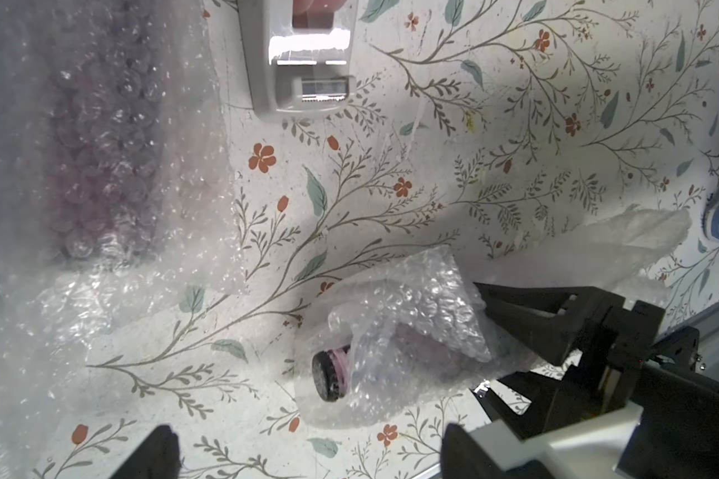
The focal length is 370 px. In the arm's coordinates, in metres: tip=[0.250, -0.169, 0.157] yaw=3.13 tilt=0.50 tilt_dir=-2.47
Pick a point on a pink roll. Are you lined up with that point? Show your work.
Pink roll: at (297, 2)
Spot straight below the gripper: (219, 295)
Error right in the picture ≈ 0.037 m
Error up in the picture ≈ 0.136 m
Picture right, in the arm's axes = (cos(yaw), sin(yaw)) = (cos(3.13), sin(3.13)) = (-1.000, 0.012)
Picture up, in the arm's axes = (-sin(yaw), cos(yaw)) = (-0.012, -1.000)
Move = error right × picture right + error up × picture up = 0.037 × (-1.000, 0.012) + 0.136 × (-0.012, -1.000) = (-0.039, -0.136) m
Target = tip + move = (0.250, -0.169) + (-0.039, -0.136) = (0.211, -0.305) m
Distance to move = √((-0.039)² + (-0.136)²) = 0.141 m
Lined up (within 0.02 m)? 0.141 ≥ 0.02, so no
